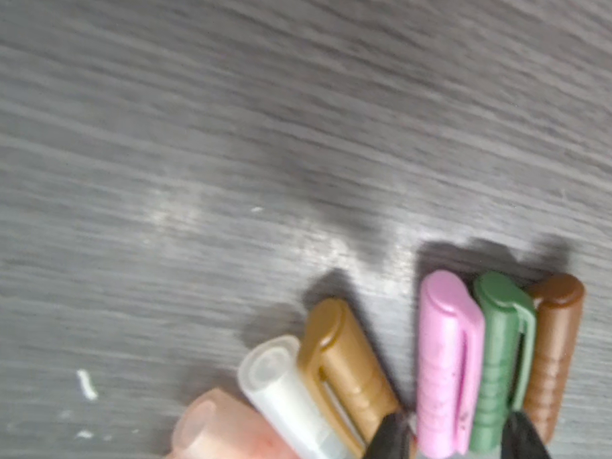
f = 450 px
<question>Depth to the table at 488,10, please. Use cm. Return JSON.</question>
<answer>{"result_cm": 7.8}</answer>
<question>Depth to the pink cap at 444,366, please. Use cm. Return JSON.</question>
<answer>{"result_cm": 11.2}</answer>
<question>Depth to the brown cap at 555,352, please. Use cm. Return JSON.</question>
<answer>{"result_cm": 11.0}</answer>
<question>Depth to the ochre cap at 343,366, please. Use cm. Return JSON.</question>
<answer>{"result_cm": 11.3}</answer>
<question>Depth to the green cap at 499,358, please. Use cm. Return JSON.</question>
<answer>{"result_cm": 11.1}</answer>
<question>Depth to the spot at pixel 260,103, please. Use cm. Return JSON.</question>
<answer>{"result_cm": 9.2}</answer>
